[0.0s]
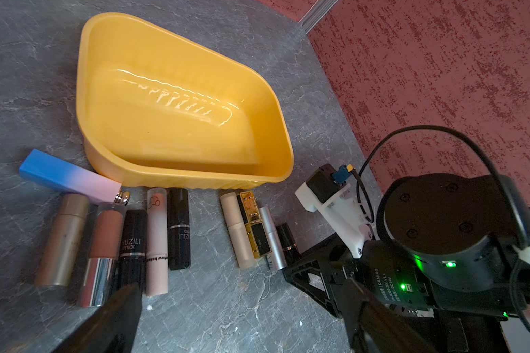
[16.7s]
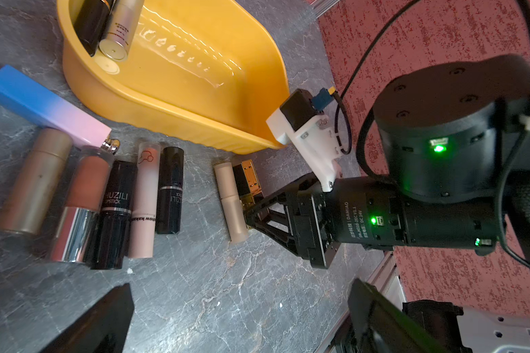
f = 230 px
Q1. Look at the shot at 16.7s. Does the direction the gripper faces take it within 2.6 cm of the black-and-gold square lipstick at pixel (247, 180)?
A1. No.

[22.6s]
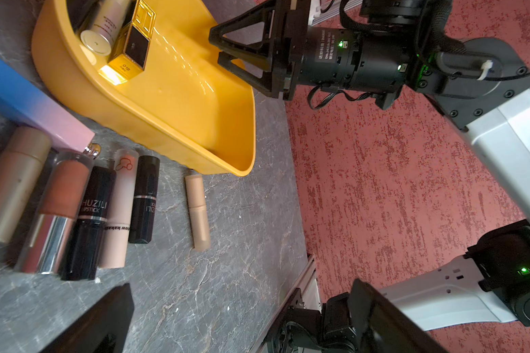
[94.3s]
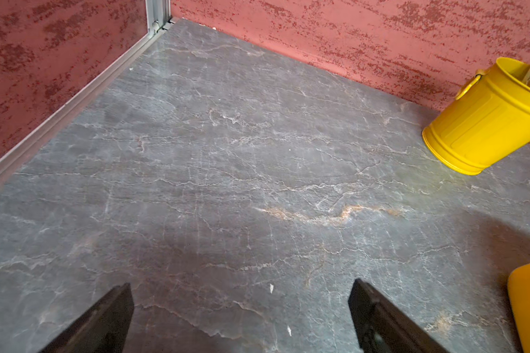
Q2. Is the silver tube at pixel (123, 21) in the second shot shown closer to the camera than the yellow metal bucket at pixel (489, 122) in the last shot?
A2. Yes.

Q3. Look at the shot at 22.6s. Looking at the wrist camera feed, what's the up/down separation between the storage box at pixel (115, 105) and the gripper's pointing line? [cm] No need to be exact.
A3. 5 up

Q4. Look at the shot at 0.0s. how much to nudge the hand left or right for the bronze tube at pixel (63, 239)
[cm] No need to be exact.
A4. 13 to the left

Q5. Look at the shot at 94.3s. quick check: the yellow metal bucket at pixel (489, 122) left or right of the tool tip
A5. right

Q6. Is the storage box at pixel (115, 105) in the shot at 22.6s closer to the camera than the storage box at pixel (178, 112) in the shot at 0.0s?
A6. Yes.

